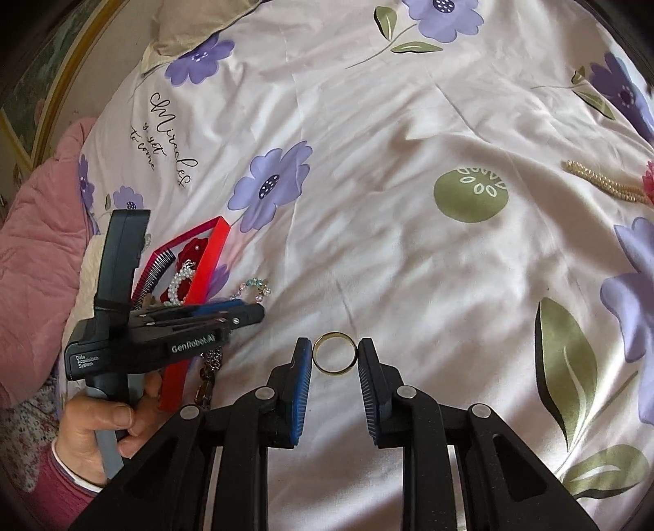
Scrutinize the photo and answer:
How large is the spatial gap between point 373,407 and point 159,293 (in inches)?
16.65

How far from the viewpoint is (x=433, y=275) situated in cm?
16.8

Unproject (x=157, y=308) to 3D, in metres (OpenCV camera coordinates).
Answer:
(-0.169, 0.027, 0.200)

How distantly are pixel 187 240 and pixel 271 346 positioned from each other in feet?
1.01

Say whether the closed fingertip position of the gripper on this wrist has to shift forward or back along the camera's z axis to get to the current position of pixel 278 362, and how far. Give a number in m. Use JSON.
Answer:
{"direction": "forward", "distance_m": 0.056}

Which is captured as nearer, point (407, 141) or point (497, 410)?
point (497, 410)

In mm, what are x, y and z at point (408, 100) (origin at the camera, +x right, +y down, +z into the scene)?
(117, -275, 301)

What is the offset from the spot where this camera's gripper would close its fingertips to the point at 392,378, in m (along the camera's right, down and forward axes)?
(0.022, 0.001, -0.039)

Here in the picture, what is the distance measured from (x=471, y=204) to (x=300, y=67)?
403mm

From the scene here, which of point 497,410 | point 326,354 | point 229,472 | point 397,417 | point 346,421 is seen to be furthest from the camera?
point 326,354

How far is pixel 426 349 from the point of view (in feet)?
0.47

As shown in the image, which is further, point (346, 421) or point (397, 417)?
point (346, 421)

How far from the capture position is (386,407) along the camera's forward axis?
74 millimetres

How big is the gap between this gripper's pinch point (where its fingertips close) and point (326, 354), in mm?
44

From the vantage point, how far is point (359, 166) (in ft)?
0.92

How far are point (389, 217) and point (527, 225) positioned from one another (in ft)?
0.40

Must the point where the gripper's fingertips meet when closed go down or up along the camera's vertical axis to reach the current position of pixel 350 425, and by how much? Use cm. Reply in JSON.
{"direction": "down", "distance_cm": 4.9}

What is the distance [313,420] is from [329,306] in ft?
0.28

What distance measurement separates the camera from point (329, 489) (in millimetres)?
101

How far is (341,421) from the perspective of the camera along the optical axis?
13.4 centimetres

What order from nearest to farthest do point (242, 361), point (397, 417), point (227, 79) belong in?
point (397, 417) → point (242, 361) → point (227, 79)

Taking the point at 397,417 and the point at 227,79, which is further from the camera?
the point at 227,79

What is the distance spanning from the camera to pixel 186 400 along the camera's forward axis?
22.2 cm

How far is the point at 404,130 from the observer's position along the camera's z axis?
10.34 inches

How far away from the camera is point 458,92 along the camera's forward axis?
0.882 feet

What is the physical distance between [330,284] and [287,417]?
0.467 ft

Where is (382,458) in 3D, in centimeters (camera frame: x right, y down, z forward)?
(2.6, 9.1, 10.4)
